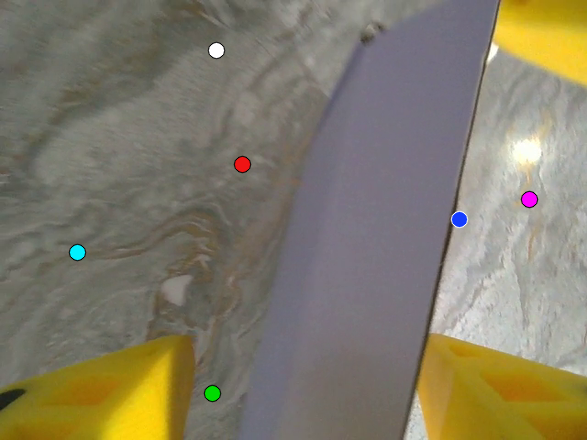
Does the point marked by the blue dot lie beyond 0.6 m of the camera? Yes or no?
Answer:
no
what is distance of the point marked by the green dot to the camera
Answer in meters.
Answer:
0.24
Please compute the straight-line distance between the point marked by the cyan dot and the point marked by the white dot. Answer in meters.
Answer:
0.17
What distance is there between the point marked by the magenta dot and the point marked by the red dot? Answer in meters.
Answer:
0.21
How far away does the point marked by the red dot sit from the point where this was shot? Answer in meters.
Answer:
0.25
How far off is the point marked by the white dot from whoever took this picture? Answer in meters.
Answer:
0.25
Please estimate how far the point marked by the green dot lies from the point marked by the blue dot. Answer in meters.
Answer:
0.21
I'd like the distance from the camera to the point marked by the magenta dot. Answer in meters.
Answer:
0.26
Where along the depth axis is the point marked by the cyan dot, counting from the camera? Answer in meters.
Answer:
0.24
